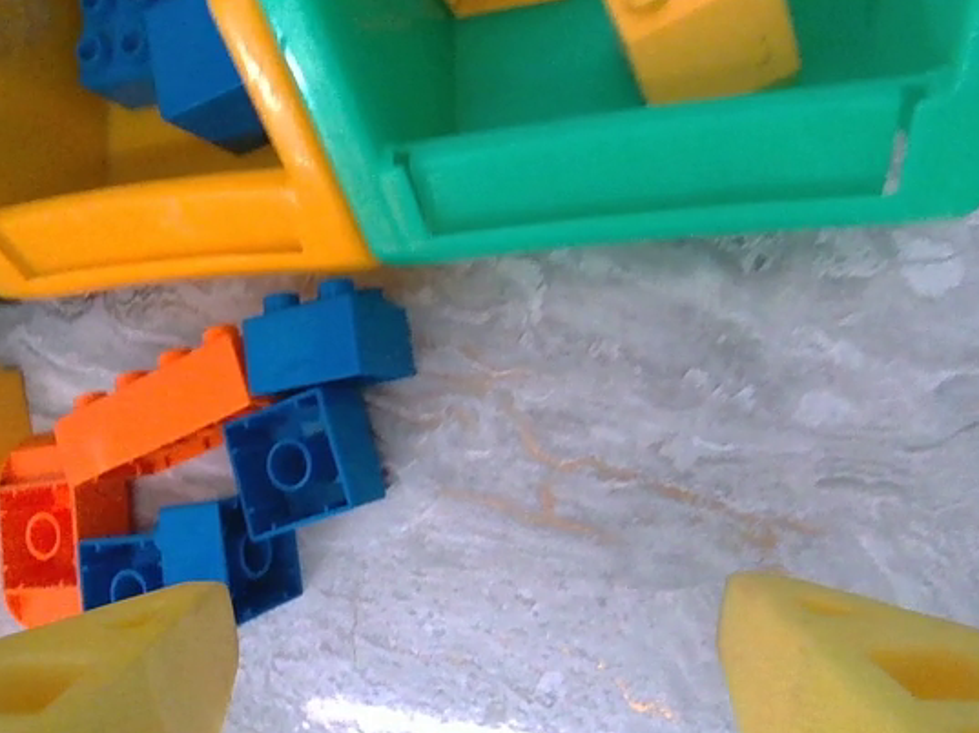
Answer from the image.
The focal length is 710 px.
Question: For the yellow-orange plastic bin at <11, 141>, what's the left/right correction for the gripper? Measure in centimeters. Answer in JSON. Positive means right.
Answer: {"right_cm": -12.9}

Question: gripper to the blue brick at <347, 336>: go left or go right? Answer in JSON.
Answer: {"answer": "left"}

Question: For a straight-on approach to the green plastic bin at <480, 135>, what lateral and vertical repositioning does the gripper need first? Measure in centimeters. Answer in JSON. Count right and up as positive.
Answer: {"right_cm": 0.1, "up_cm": 4.8}

